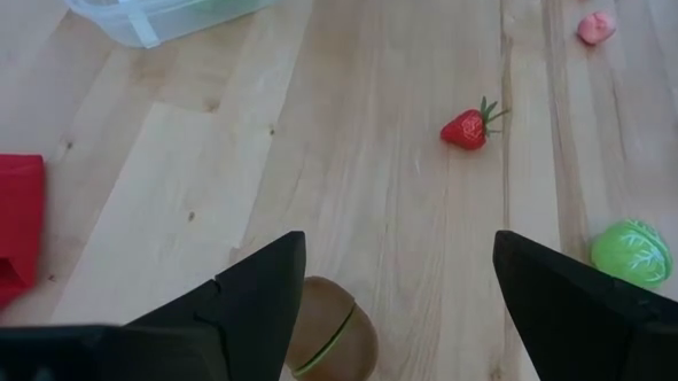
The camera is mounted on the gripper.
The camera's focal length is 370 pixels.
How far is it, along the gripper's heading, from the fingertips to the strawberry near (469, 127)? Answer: 18.9 cm
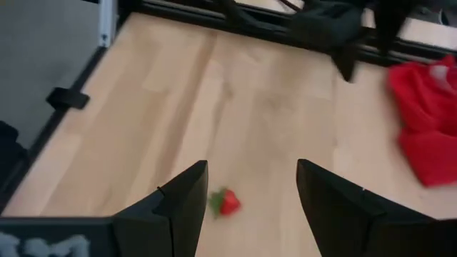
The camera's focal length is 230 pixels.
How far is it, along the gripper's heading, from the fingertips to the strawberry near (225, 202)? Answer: 14.0 cm
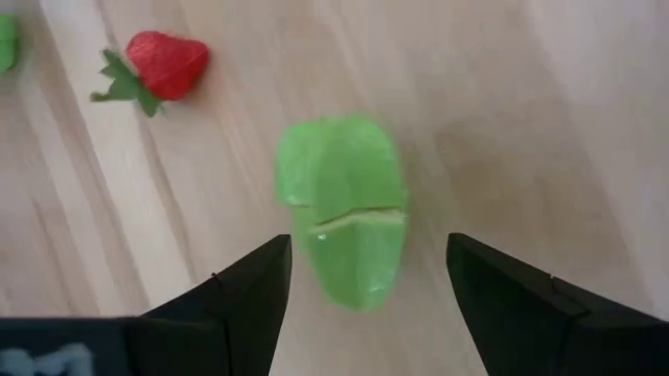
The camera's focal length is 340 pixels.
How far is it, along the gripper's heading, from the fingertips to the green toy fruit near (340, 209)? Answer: 0.6 cm
